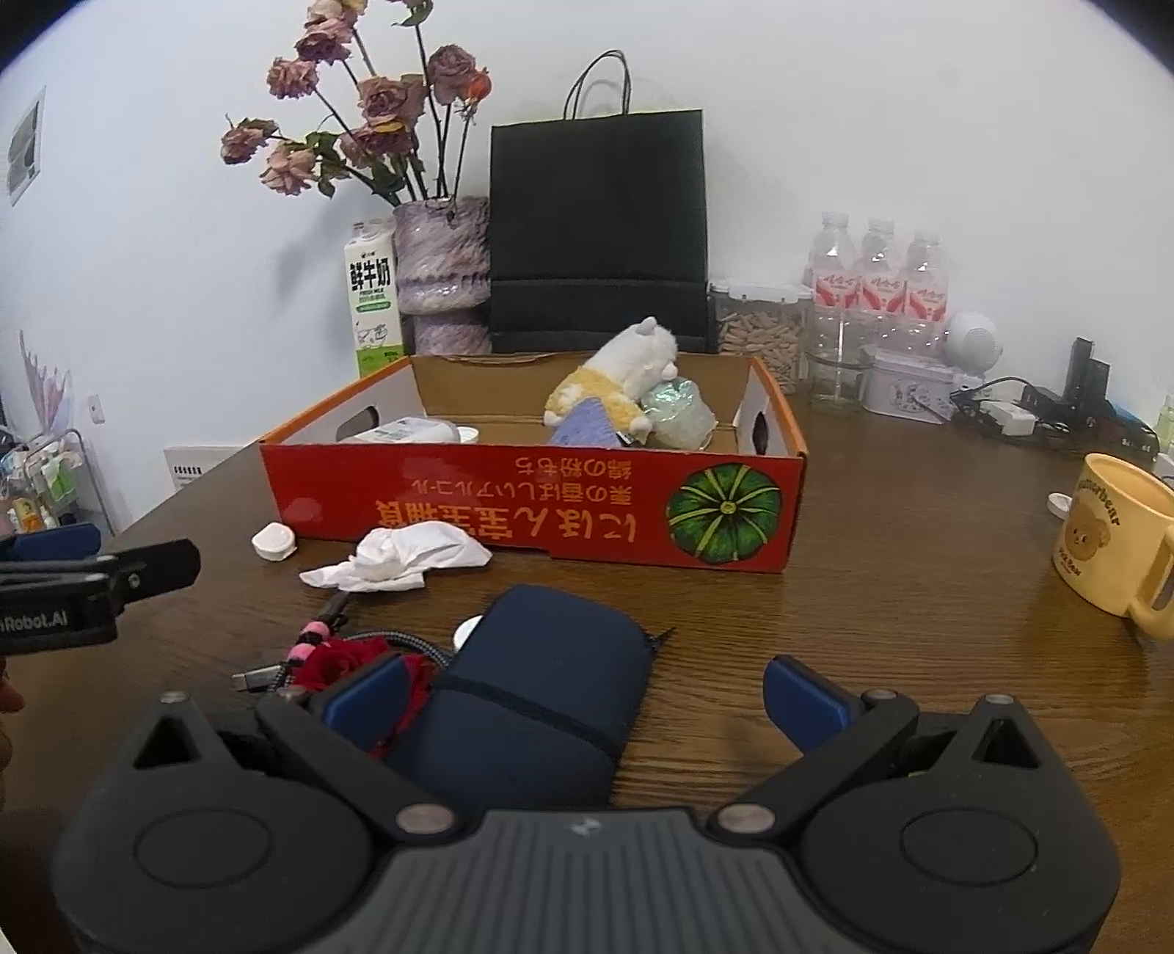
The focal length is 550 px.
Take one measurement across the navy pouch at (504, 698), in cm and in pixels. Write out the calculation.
Real size ≈ 6.9 cm
Endpoints: (437, 676), (627, 739)
Size in pixels = √((627 - 437)² + (739 - 676)²) = 200 px
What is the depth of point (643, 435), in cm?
36.4
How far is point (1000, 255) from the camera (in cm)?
50.2
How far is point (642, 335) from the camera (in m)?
0.401
